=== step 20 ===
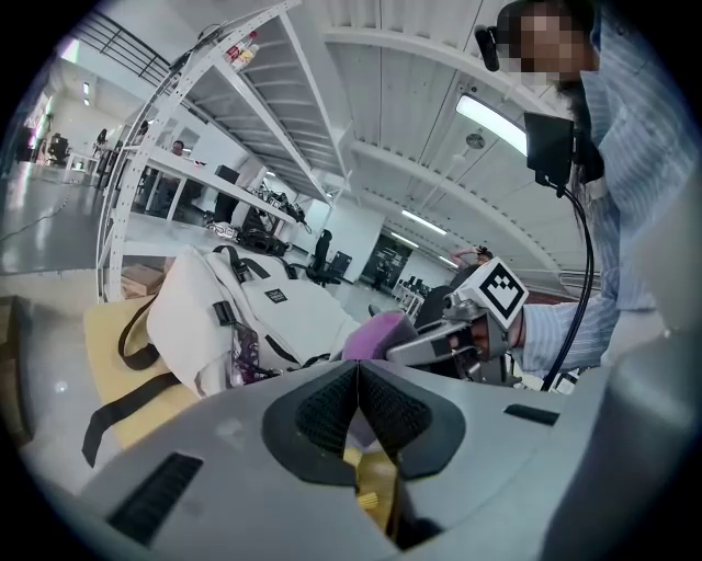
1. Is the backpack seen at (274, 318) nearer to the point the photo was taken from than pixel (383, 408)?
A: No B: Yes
A
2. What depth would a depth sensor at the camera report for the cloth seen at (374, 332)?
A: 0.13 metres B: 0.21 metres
B
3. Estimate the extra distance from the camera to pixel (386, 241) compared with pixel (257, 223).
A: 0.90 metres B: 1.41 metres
A
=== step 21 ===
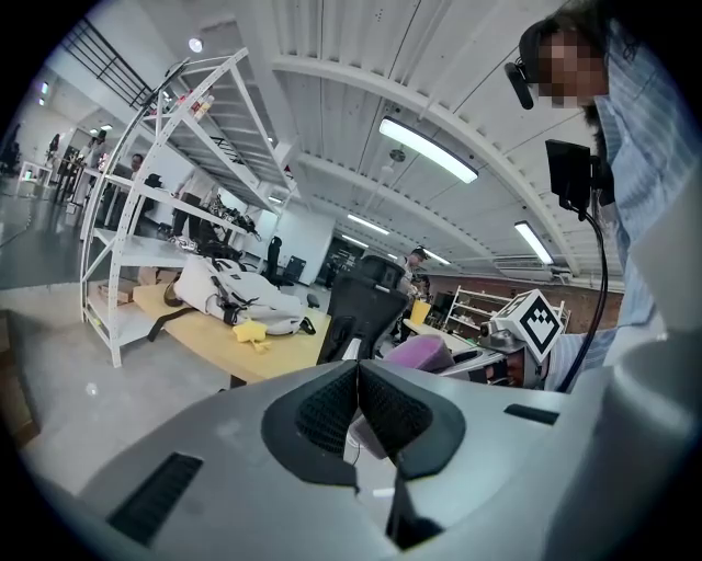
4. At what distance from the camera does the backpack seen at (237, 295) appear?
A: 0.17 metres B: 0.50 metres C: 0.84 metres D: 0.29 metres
B
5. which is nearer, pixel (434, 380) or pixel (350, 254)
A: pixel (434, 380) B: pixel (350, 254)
A
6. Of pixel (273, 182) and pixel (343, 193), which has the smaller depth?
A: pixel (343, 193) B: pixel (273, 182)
B
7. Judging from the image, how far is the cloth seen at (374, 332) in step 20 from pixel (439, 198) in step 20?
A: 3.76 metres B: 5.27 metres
A
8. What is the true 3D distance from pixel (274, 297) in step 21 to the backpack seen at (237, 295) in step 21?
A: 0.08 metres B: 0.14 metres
B
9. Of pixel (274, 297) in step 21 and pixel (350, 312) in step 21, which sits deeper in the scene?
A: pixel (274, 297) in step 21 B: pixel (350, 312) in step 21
B
